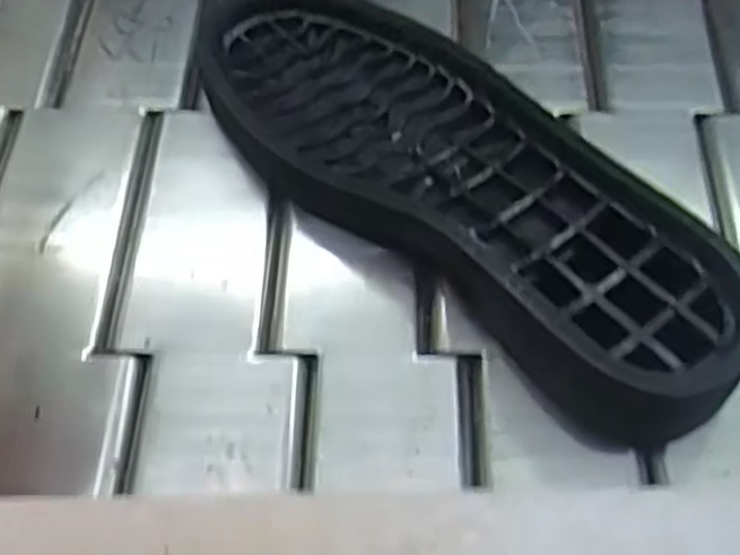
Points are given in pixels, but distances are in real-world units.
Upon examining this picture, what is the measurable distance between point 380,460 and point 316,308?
2.78 inches

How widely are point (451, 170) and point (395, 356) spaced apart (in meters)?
0.088

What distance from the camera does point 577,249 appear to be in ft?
1.119

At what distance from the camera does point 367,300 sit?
0.355m

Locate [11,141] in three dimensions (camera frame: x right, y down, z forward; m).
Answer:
(-0.163, -0.062, 0.406)

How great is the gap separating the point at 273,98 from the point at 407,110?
6.2 cm

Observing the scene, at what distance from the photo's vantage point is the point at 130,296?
1.168 feet

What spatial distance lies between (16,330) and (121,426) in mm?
62

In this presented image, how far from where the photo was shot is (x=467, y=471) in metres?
0.315

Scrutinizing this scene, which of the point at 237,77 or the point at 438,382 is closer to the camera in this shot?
the point at 438,382

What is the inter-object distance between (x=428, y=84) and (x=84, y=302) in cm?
17.9

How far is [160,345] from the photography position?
34.4 cm

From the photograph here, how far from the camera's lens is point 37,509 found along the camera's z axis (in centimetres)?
26.2

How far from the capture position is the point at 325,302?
1.165 feet

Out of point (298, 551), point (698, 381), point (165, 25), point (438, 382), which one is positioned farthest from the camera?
point (165, 25)

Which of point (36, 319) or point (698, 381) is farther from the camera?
point (36, 319)

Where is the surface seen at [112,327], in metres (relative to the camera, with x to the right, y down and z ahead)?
(-0.102, 0.020, 0.350)

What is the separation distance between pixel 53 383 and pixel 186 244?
7.7 centimetres

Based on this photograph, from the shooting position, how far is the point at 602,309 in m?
0.315

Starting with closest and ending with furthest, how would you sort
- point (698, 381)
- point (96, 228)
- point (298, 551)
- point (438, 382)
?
point (298, 551) < point (698, 381) < point (438, 382) < point (96, 228)

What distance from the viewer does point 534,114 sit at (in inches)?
14.93

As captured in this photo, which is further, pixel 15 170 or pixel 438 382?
pixel 15 170

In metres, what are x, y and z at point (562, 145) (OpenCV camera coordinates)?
(0.081, -0.056, 0.366)
